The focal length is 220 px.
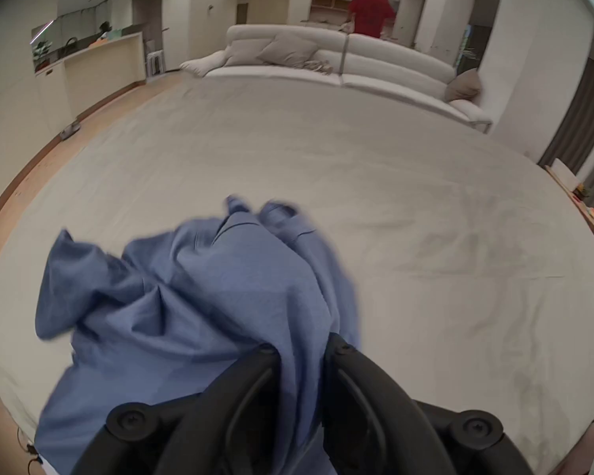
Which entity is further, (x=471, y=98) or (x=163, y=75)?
(x=163, y=75)

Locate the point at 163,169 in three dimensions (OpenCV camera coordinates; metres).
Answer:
(-0.212, -0.107, 0.305)

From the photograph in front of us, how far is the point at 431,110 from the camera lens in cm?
135.4

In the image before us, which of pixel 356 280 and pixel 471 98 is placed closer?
pixel 356 280

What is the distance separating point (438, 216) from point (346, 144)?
20.8 cm

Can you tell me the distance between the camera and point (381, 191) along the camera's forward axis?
305 mm

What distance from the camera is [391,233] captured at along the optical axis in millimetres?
255

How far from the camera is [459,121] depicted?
4.417ft

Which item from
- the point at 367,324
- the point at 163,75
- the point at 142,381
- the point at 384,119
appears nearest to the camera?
the point at 142,381

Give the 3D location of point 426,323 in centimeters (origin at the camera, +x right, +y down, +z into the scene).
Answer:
(12.7, 8.5, 18.7)

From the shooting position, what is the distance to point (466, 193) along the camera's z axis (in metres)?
0.340

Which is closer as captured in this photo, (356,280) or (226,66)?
(356,280)

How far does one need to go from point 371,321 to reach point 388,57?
2.349 m

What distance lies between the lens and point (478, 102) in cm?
136.8

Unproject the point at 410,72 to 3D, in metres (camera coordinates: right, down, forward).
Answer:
(1.047, -1.571, 1.560)

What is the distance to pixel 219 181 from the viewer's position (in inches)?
11.43

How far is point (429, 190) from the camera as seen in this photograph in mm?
324

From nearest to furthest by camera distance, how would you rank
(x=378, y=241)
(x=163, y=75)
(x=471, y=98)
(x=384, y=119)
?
(x=378, y=241) → (x=384, y=119) → (x=471, y=98) → (x=163, y=75)

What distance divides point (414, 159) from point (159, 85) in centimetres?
374.8

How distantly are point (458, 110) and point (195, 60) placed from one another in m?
2.304

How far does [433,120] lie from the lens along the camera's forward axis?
644 millimetres

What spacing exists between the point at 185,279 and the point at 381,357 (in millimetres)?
168

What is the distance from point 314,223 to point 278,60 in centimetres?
191.1
